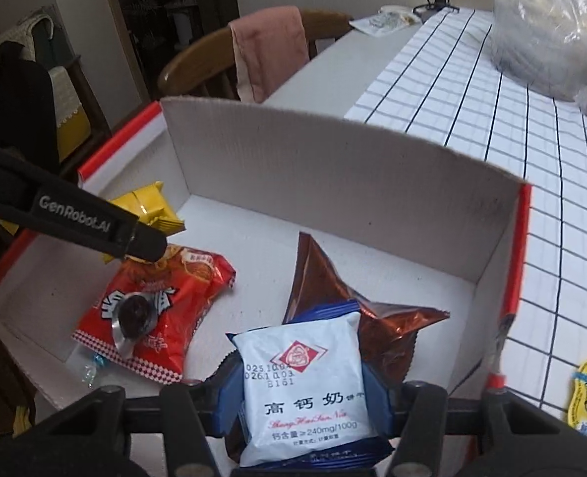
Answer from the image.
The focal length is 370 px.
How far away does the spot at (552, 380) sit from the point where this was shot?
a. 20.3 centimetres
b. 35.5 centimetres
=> a
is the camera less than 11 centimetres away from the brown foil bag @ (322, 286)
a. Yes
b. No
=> b
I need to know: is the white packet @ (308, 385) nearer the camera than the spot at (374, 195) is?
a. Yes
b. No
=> a
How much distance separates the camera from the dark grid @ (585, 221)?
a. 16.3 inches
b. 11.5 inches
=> b
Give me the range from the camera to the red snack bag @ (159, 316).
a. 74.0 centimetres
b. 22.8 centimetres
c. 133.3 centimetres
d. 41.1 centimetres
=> b
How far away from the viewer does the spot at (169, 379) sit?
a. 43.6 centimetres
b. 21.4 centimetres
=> b
